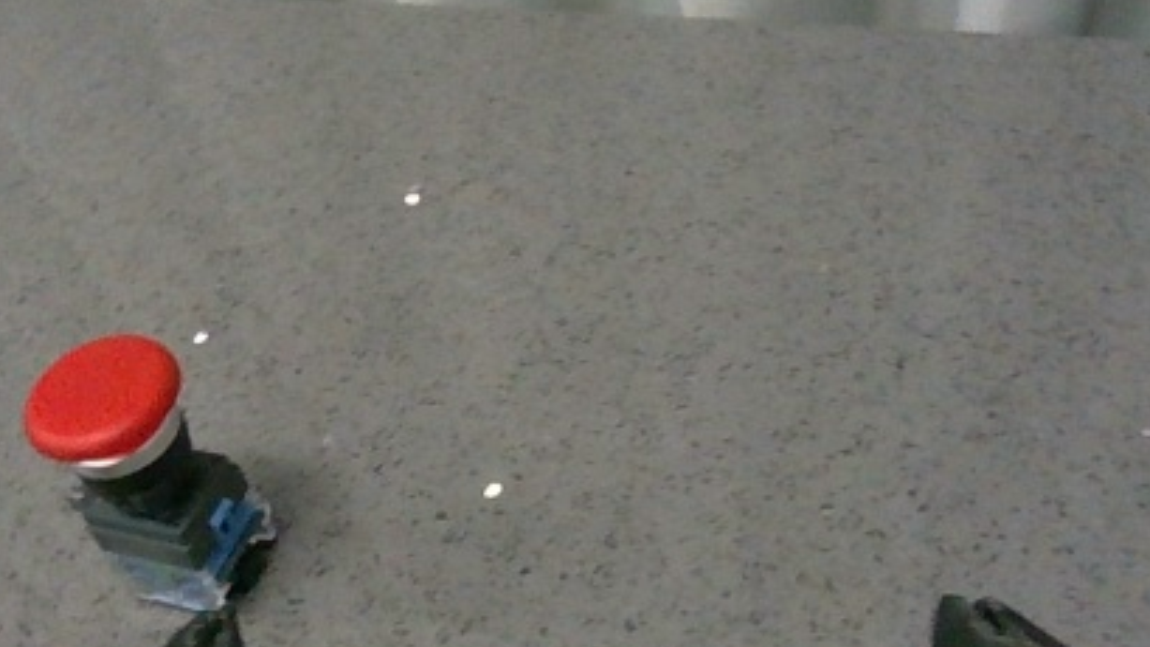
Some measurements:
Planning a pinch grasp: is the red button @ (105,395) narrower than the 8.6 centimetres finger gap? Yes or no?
Yes.

